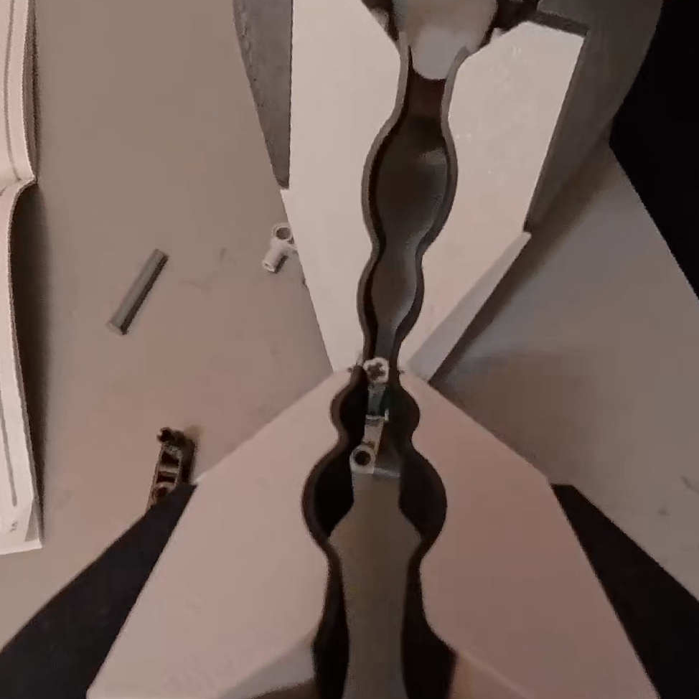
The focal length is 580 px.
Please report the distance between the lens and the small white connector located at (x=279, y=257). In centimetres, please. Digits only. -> 20.3
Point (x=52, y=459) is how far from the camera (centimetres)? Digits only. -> 18.2
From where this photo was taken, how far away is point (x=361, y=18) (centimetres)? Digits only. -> 13.9
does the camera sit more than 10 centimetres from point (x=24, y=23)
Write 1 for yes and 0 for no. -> 1
